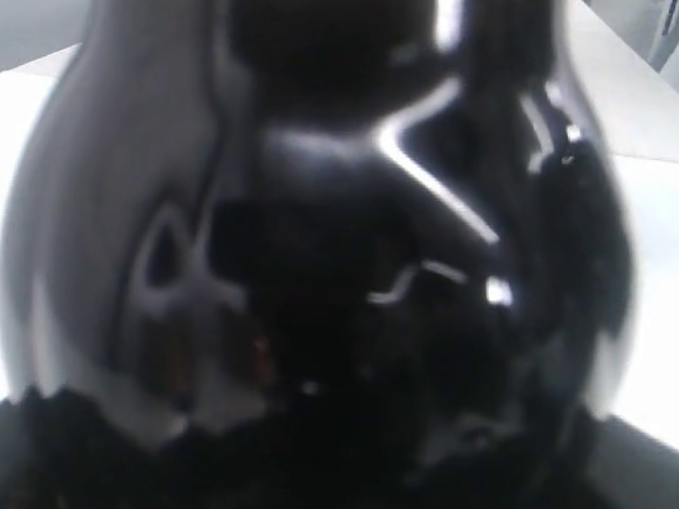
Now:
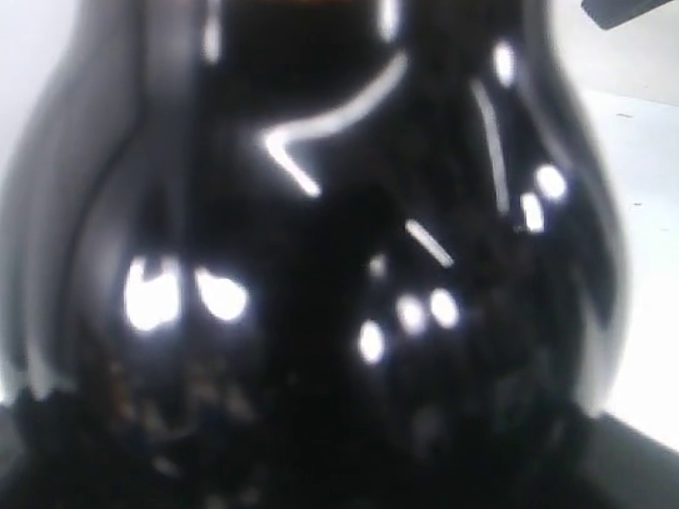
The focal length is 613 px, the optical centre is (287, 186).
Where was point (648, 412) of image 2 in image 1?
out of view
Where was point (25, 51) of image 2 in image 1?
out of view
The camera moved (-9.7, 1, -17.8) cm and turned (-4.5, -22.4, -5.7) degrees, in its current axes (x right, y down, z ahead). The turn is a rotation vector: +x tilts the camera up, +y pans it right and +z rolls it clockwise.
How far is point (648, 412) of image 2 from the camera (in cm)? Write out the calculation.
Match in image 1: out of view, so can't triangulate
Depth ≈ 32.0 cm
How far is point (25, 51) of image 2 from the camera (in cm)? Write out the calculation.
Match in image 1: out of view, so can't triangulate
Depth ≈ 79.7 cm
